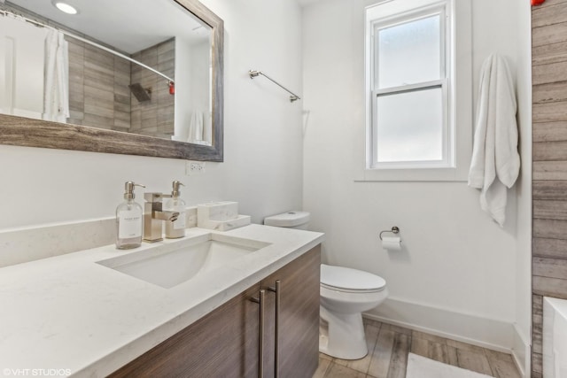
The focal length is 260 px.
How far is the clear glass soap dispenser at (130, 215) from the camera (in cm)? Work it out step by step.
Endpoints: (131, 181), (128, 249)
Physical size ≈ 22.6 cm
Apparent size = sqrt((131 - 128)^2 + (249 - 181)^2) = 68 px
Distance = focal length * physical size / apparent size = 260 * 22.6 / 68 = 86.4 cm
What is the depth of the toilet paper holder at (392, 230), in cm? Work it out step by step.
Endpoints: (378, 235), (399, 229)
Physical size ≈ 16.1 cm
Apparent size = sqrt((399 - 378)^2 + (235 - 229)^2) = 22 px
Distance = focal length * physical size / apparent size = 260 * 16.1 / 22 = 190.3 cm
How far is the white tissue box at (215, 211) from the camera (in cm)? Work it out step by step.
Endpoints: (196, 215), (238, 208)
Physical size ≈ 20.2 cm
Apparent size = sqrt((238 - 196)^2 + (215 - 208)^2) = 43 px
Distance = focal length * physical size / apparent size = 260 * 20.2 / 43 = 122.1 cm
